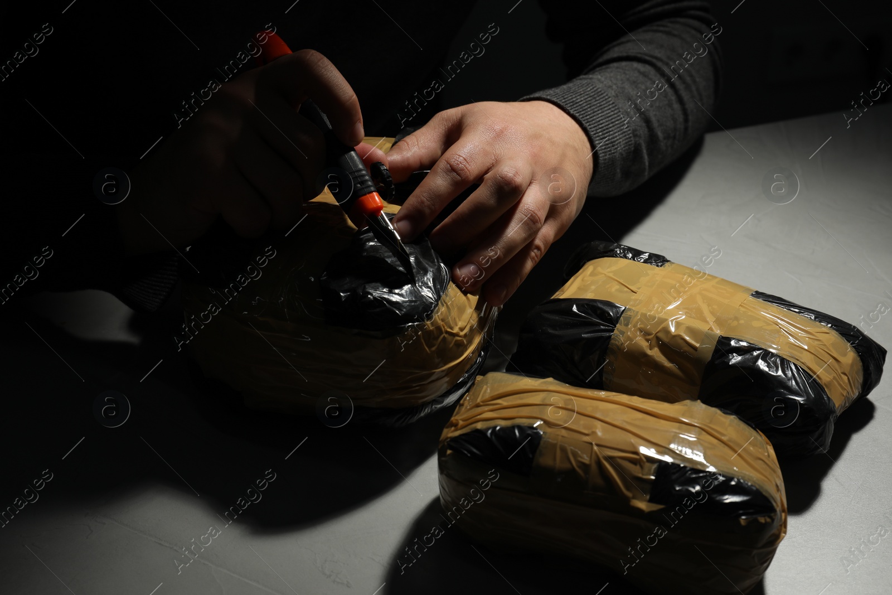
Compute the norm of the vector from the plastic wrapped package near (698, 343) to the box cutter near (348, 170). About 8.4 inches
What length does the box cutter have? About 6.2 inches
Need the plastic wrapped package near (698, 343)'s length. About 7.6 inches
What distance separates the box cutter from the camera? About 20.0 inches
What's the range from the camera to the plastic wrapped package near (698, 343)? About 20.0 inches
